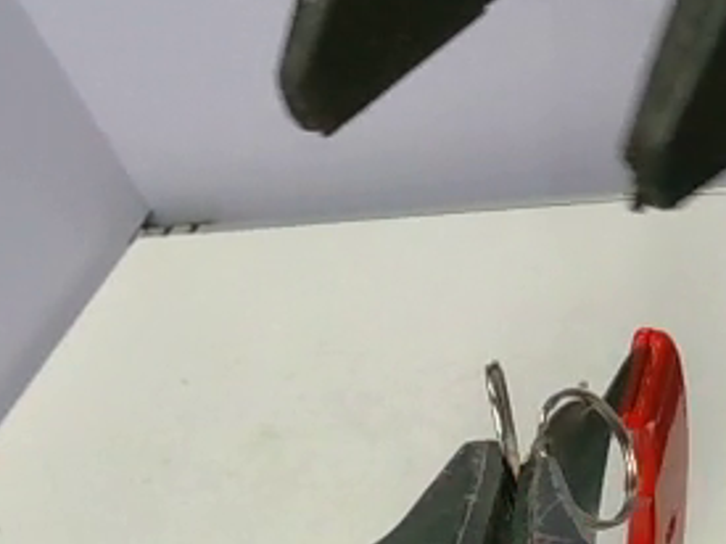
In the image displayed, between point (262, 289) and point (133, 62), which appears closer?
point (262, 289)

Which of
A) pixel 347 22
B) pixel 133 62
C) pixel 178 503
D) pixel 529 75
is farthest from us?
pixel 133 62

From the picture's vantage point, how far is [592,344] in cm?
67.4

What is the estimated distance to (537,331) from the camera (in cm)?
70.3

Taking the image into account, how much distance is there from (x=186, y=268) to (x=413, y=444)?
33.8 centimetres

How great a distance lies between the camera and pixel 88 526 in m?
0.718

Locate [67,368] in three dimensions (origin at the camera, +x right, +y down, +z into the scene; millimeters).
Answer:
(-231, 79, 872)

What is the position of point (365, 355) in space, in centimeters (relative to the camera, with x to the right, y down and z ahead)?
(0.4, 6.0, 74.9)

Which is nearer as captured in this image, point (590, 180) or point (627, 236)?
point (627, 236)

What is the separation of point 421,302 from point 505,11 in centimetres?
22.3

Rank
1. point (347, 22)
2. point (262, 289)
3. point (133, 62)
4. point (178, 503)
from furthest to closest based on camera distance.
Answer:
point (133, 62), point (262, 289), point (178, 503), point (347, 22)

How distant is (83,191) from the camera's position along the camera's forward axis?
3.171ft

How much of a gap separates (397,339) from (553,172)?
8.35 inches

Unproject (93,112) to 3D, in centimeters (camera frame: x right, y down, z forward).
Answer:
(-23.2, -13.8, 98.2)

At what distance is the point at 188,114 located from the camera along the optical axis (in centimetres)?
94.8

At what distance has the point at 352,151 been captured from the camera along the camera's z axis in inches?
35.95

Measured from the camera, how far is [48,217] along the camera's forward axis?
926 millimetres

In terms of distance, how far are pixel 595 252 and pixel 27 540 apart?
438mm

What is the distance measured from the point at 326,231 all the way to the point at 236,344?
0.443 feet

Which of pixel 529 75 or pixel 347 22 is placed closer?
pixel 347 22

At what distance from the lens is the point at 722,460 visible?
562 millimetres

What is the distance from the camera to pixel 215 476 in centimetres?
71.2

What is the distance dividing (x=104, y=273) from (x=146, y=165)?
0.107 m
